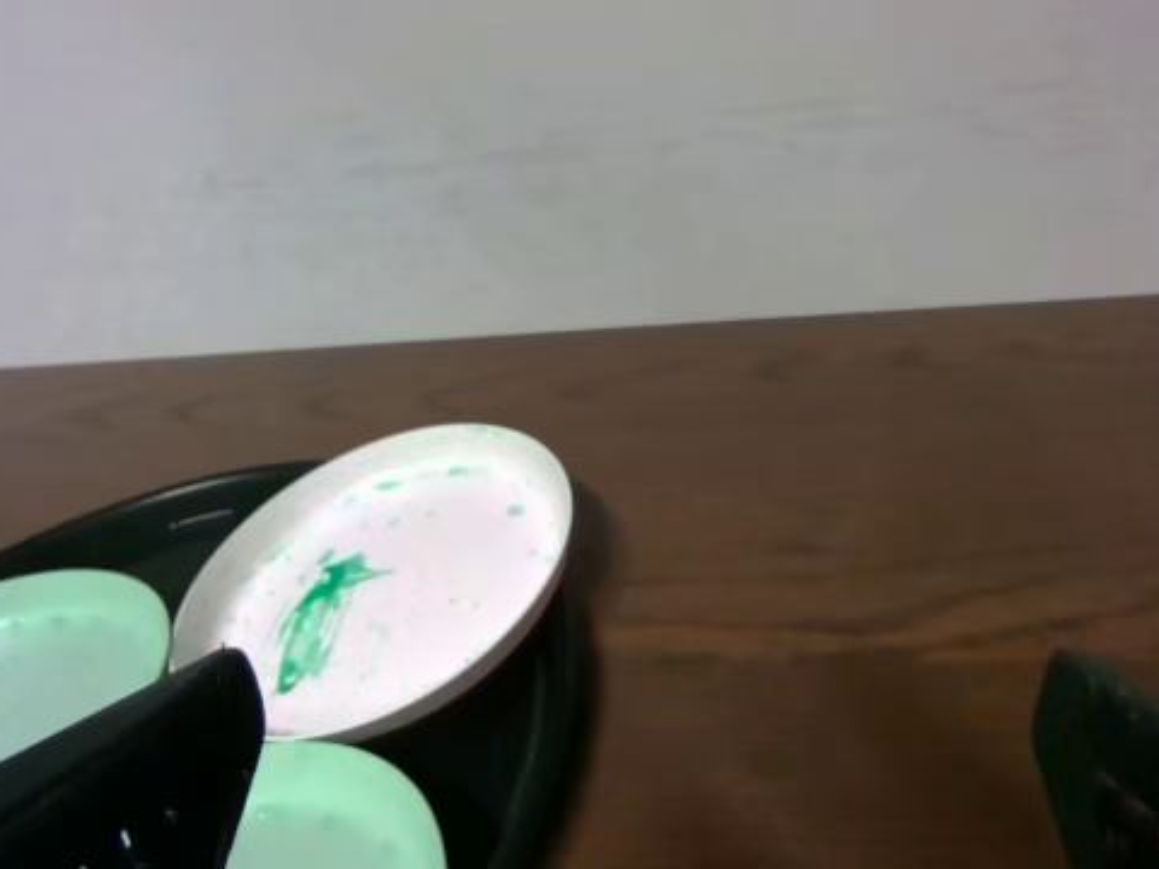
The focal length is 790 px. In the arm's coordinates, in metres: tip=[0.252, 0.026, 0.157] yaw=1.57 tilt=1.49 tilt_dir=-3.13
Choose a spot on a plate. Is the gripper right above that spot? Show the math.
Plate: at (10, 660)
Where the gripper would land: below the image
Error right in the image ~ -0.310 m
Error up in the image ~ 0.189 m
Image right, in the arm's axes = (cos(yaw), sin(yaw)) = (cos(1.57), sin(1.57)) = (0.001, 1.000)
Image up, in the arm's axes = (-sin(yaw), cos(yaw)) = (-1.000, 0.001)
Move = error right * image right + error up * image up = -0.310 * (0.001, 1.000) + 0.189 * (-1.000, 0.001) = (-0.189, -0.310) m
New position = tip + move = (0.252, 0.026) + (-0.189, -0.310) = (0.063, -0.284) m
Length of the move = sqrt((-0.189)**2 + (-0.310)**2) = 0.363 m
Lined up (within 0.02 m)? 0.363 >= 0.02, so no
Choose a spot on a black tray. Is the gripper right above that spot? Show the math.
Black tray: at (488, 756)
Where the gripper would land: below the image
Error right in the image ~ -0.079 m
Error up in the image ~ 0.126 m
Image right, in the arm's axes = (cos(yaw), sin(yaw)) = (cos(1.57), sin(1.57)) = (0.001, 1.000)
Image up, in the arm's axes = (-sin(yaw), cos(yaw)) = (-1.000, 0.001)
Move = error right * image right + error up * image up = -0.079 * (0.001, 1.000) + 0.126 * (-1.000, 0.001) = (-0.126, -0.079) m
New position = tip + move = (0.252, 0.026) + (-0.126, -0.079) = (0.126, -0.053) m
Length of the move = sqrt((-0.126)**2 + (-0.079)**2) = 0.149 m
Lined up (within 0.02 m)? 0.149 >= 0.02, so no
